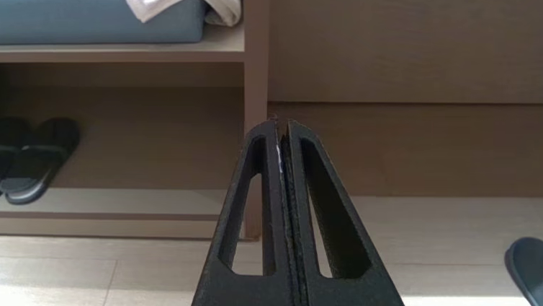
From the camera, point (529, 171) is more distant than point (256, 89) by 41.3 cm.
The distance from the camera to point (489, 126) is 132.0 cm.
Comparing point (404, 150) with point (135, 194), the object at greater depth is point (404, 150).
